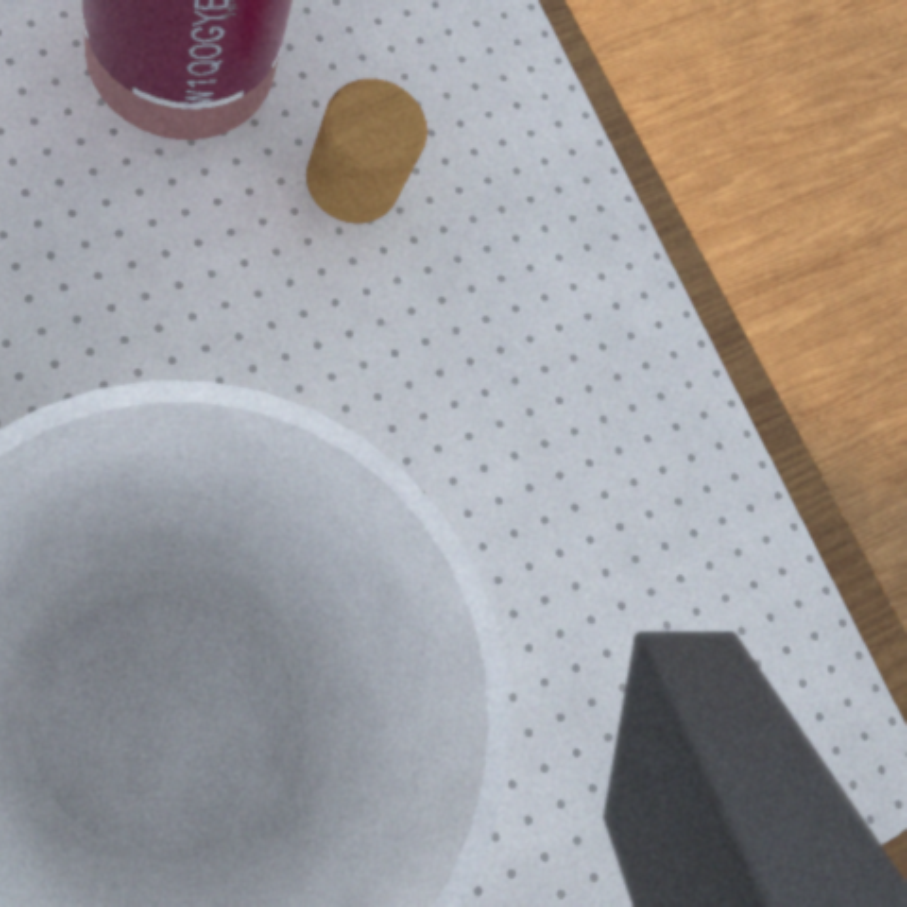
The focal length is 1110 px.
> what in-plane offset gets the end effector aligned with point [399, 834] in the wrist cam view
Answer in a sentence.
The horizontal and vertical correction to target point [399, 834] is 2.5 centimeters to the right and 6.4 centimeters down.
> what in-plane offset gets the end effector aligned with the cylinder at pixel [365, 150] in the wrist cam view
Answer in a sentence.
The horizontal and vertical correction to target the cylinder at pixel [365, 150] is 2.6 centimeters to the right and 0.5 centimeters up.
> what in-plane offset gets the end effector aligned with point [397, 17] in the wrist cam view
Answer in a sentence.
The horizontal and vertical correction to target point [397, 17] is 3.8 centimeters to the right and 2.8 centimeters up.
